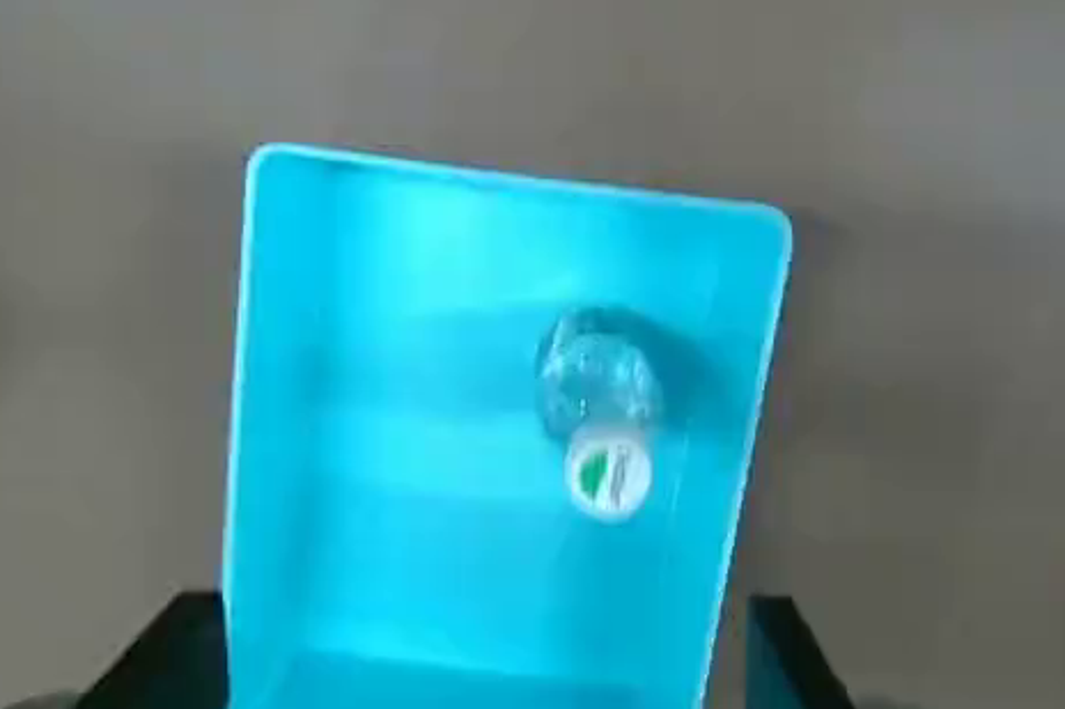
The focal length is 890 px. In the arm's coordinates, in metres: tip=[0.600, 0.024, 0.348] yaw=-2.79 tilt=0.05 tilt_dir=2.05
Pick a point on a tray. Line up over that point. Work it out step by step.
Tray: pixel (288, 448)
Spot straight below the gripper: (530, 303)
Gap right in the picture ~ -0.132 m
Gap up in the picture ~ -0.074 m
Picture right, in the arm's axes = (cos(yaw), sin(yaw)) = (cos(-2.79), sin(-2.79)) = (-0.939, -0.344)
Picture up, in the arm's axes = (-sin(yaw), cos(yaw)) = (0.344, -0.939)
Move = gap right * picture right + gap up * picture up = -0.132 * (-0.939, -0.344) + (-0.074) * (0.344, -0.939) = (0.098, 0.115) m
Goal = tip + move = (0.600, 0.024) + (0.098, 0.115) = (0.698, 0.139) m
Length of the move = sqrt(0.098**2 + 0.115**2) = 0.151 m
Lined up to begin with (within 0.02 m)? 0.151 >= 0.02, so no
